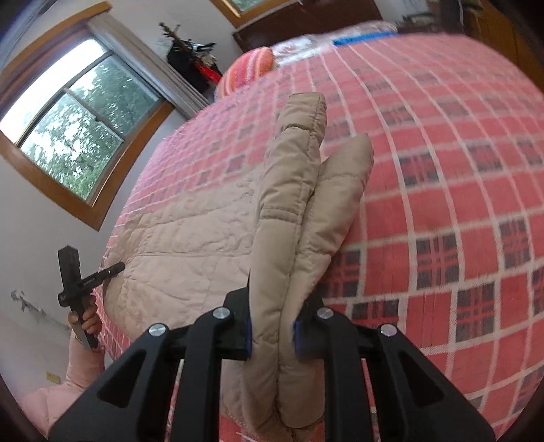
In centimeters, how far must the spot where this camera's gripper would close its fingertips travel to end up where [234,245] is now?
13.5

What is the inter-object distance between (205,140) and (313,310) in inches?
22.77

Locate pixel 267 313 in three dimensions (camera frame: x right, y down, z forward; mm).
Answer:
(-3, 38, 81)

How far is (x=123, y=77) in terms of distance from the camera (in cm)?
132.7

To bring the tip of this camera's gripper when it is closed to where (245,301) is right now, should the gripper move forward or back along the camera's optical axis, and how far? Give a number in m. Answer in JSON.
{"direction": "back", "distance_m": 0.042}

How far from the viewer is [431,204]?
161 millimetres

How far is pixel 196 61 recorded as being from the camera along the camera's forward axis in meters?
1.712

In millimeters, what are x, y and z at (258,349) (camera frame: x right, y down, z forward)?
(-6, 52, 74)

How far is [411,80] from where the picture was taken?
24.0 centimetres

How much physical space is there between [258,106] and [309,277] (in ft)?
1.618

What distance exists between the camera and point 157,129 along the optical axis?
5.321 feet

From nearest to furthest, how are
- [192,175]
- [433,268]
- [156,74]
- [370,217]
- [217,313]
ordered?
[217,313] → [433,268] → [370,217] → [192,175] → [156,74]

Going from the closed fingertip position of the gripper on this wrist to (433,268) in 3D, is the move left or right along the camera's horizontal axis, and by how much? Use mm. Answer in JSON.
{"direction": "right", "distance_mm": 138}

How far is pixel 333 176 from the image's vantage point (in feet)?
0.386

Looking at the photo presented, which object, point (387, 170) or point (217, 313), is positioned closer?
point (217, 313)

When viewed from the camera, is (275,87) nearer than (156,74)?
Yes

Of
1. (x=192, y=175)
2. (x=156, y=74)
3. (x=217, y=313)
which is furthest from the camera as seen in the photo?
(x=156, y=74)

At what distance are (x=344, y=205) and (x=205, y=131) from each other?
610 mm

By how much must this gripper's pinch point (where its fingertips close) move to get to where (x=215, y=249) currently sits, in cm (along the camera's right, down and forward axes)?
(-7.9, -0.2, 13.8)

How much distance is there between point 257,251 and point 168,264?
0.835ft

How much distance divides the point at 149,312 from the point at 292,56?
221.4 centimetres

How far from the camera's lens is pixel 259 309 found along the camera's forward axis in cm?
8.2

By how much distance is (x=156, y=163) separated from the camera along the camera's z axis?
78.6 centimetres

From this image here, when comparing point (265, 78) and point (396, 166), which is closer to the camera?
point (396, 166)

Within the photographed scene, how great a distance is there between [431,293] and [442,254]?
36 millimetres

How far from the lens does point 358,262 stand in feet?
0.587

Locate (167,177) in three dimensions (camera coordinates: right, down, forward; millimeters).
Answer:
(-332, -141, 582)
